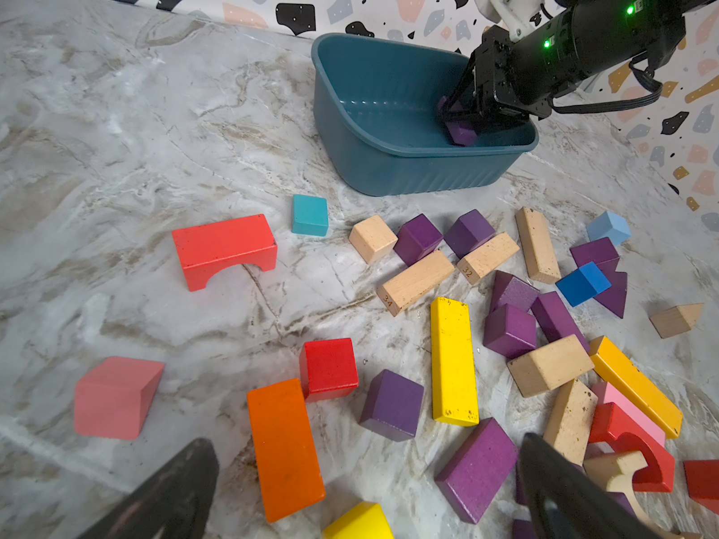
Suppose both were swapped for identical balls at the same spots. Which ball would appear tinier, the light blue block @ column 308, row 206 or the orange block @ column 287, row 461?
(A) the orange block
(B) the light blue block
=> (B) the light blue block
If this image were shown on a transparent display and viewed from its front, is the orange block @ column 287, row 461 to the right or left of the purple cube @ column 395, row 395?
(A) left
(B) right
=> (A) left
